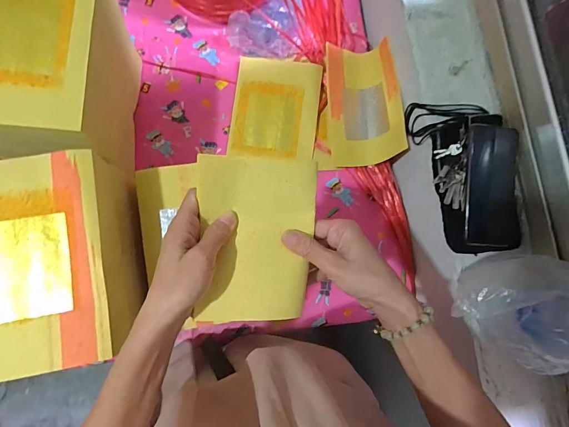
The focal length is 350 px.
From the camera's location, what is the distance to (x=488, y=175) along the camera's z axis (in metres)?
0.566

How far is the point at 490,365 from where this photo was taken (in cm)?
49.4

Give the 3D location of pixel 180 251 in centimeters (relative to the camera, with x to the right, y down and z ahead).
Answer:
(-9.0, 3.3, 30.3)

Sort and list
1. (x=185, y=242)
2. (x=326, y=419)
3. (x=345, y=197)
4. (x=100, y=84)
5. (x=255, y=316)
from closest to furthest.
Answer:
(x=326, y=419) → (x=185, y=242) → (x=255, y=316) → (x=100, y=84) → (x=345, y=197)

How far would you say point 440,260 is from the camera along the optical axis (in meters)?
0.547

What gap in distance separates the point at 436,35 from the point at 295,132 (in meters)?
0.281

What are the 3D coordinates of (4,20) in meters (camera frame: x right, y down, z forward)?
(-0.314, -0.216, 0.393)

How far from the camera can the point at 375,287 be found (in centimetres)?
32.3

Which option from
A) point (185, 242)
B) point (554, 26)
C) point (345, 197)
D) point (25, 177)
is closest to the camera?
point (185, 242)

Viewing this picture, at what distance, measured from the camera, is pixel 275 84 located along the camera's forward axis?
0.672 metres

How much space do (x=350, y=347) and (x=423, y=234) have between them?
652mm

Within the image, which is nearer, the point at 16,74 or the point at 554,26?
the point at 16,74

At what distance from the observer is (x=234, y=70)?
685 millimetres

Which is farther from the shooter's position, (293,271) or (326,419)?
(293,271)

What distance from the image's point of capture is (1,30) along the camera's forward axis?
391mm

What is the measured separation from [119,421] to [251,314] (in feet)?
0.452

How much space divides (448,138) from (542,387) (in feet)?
1.261

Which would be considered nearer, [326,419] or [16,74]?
[326,419]

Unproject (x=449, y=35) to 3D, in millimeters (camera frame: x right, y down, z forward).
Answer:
(272, -292, 576)

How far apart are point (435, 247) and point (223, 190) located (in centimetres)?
38.1

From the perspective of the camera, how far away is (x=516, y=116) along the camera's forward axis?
19.89 inches

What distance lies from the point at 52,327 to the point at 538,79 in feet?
2.191

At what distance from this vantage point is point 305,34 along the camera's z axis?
2.147ft
